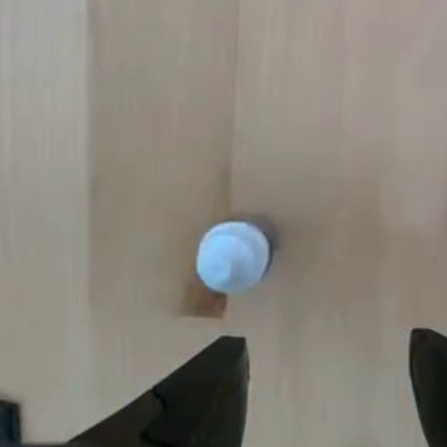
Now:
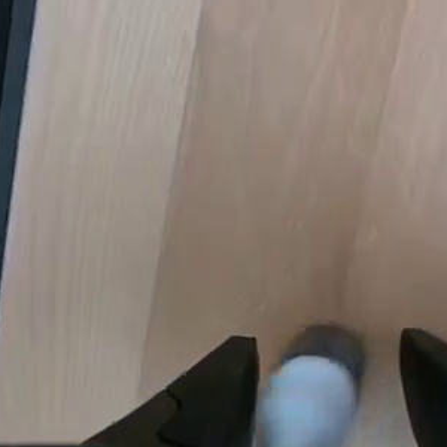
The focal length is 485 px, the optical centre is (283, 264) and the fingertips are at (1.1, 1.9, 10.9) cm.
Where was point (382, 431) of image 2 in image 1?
[275, 308]
